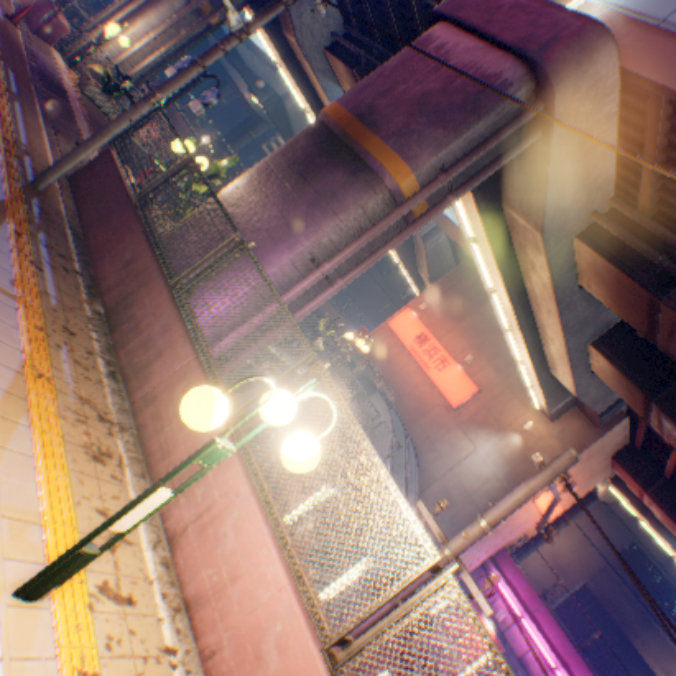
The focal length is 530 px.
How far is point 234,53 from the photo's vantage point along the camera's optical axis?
41.6 m

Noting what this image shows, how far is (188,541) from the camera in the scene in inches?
213

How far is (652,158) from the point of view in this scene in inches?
376

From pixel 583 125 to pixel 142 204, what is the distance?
7.99m

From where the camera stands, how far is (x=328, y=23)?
65.7 feet

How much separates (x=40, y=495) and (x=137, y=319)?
3.28 meters

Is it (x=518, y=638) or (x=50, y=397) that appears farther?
(x=518, y=638)

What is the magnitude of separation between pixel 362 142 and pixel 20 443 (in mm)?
7503

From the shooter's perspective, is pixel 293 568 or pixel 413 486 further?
pixel 413 486

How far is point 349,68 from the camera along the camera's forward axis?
19243 millimetres

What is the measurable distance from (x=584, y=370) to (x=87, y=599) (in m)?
16.3

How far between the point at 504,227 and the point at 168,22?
13.9m

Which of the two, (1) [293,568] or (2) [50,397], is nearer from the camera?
(1) [293,568]

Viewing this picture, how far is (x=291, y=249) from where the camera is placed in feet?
31.1

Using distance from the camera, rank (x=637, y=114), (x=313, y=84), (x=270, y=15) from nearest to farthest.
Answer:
(x=270, y=15)
(x=637, y=114)
(x=313, y=84)

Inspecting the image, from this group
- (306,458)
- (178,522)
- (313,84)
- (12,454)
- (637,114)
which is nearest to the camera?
(306,458)

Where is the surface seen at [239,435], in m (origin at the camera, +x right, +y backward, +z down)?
(-0.99, -5.73, 1.01)

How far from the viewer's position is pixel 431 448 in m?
24.7

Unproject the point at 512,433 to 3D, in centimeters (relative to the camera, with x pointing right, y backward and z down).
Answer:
(804, -2321, 432)

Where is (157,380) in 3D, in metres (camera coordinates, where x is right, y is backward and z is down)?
(-2.14, -6.74, 0.51)

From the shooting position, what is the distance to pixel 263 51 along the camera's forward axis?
3483 cm

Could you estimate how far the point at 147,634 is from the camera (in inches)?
178

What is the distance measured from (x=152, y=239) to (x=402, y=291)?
54.7m
